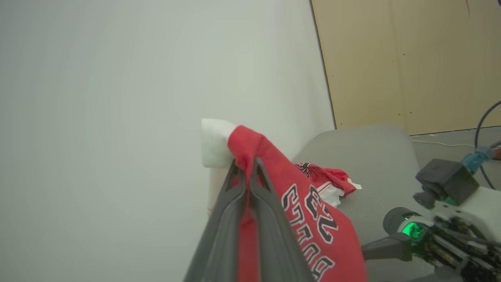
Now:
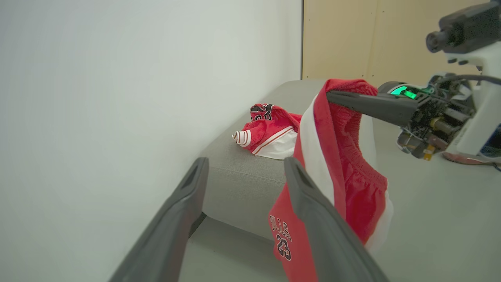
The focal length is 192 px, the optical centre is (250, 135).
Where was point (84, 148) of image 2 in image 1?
[159, 216]
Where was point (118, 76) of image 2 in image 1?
[183, 156]
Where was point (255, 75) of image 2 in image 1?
[289, 132]
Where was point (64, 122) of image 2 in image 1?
[147, 197]
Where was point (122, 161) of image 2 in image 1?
[185, 225]
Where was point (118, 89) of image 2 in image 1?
[183, 166]
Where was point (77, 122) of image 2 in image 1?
[156, 196]
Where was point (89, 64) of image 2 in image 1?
[164, 151]
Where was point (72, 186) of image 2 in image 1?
[150, 249]
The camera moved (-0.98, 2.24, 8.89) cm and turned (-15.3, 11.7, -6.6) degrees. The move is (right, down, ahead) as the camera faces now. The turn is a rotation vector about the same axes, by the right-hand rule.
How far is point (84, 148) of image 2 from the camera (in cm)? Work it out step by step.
In image 1: (159, 216)
Lens distortion: too large to triangulate
Depth by eye ~ 38.9 cm
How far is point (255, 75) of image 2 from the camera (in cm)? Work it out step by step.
In image 1: (289, 132)
Lens distortion: small
Corrected for the turn = (289, 132) rotated by (15.3, -11.7, 6.6) degrees = (253, 82)
Shift in y = 82 - 75 = 7 px, too small to triangulate
Depth by eye ~ 104.1 cm
